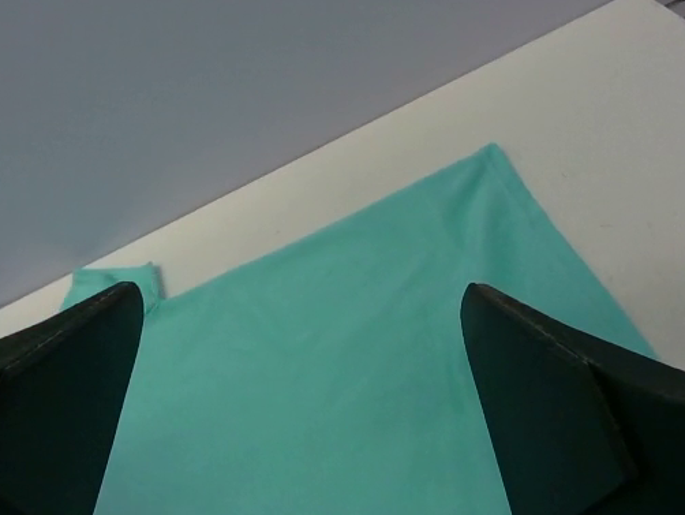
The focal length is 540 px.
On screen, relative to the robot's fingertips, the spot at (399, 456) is lower.
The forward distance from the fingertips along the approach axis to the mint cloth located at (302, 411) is 75 millimeters.
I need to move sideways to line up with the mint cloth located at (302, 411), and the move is 4 millimeters to the right.
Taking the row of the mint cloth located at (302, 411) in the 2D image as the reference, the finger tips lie above it.
